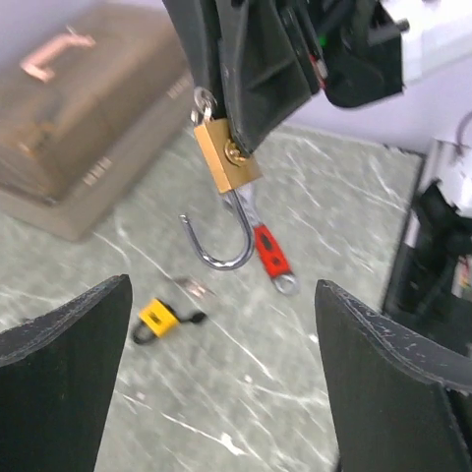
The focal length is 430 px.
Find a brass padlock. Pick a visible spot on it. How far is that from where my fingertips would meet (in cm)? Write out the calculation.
Where the fingertips would meet: at (222, 288), depth ≈ 14.9 cm
Brass padlock: at (233, 167), depth ≈ 19.3 cm
Ahead = object depth - fingertip depth = 19.3 - 14.9 = 4.4 cm
Right of the fingertips ≈ 0.3 cm
Down from the fingertips ≈ -5.0 cm
Straight-line distance = √(ahead² + right² + down²) = √(4.4² + 0.3² + (-5.0)²) = 6.7 cm
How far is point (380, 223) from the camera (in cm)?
70.4
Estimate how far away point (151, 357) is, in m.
0.585
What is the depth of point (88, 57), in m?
0.677
